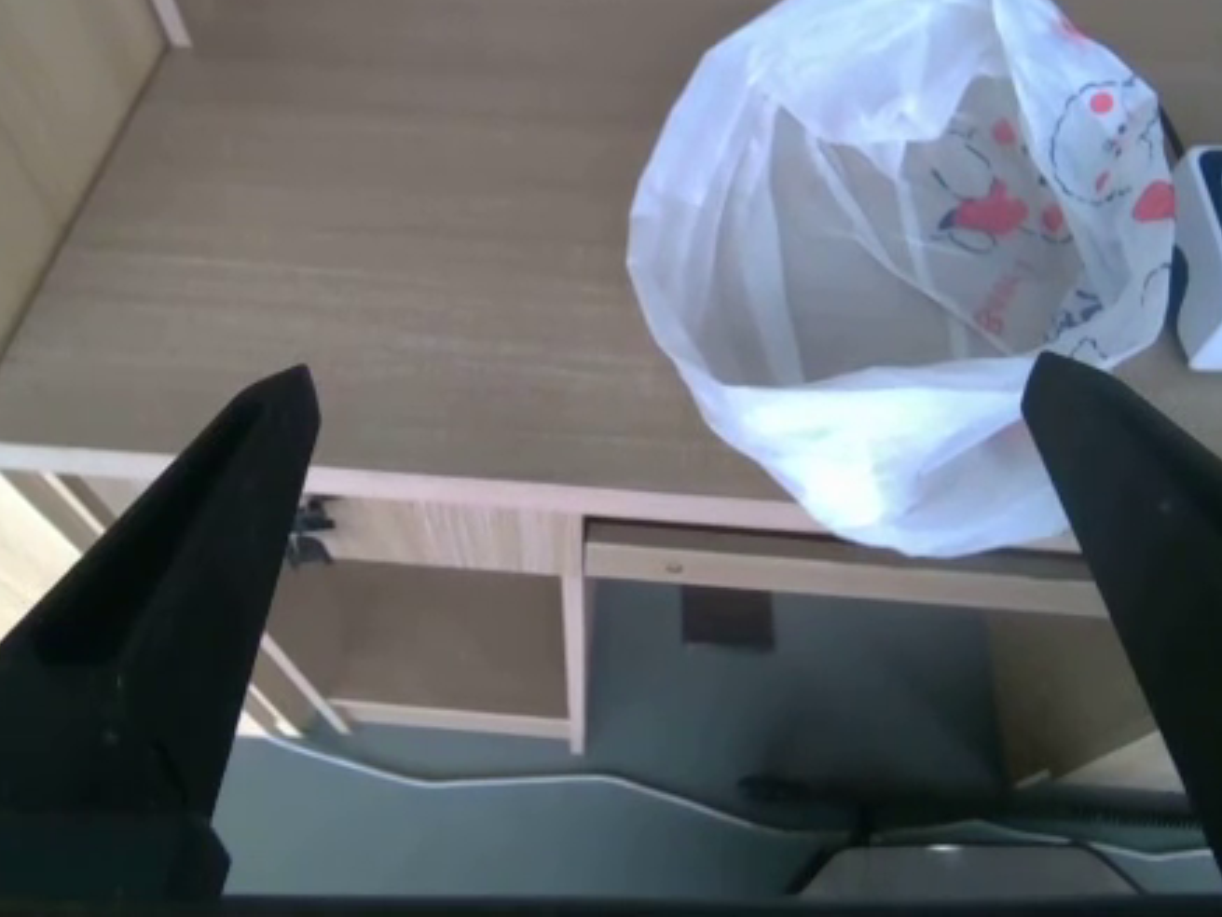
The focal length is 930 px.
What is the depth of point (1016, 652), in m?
1.042
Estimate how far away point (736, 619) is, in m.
1.162
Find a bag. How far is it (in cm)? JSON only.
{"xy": [904, 233], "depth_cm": 54.3}
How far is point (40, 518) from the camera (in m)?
0.557
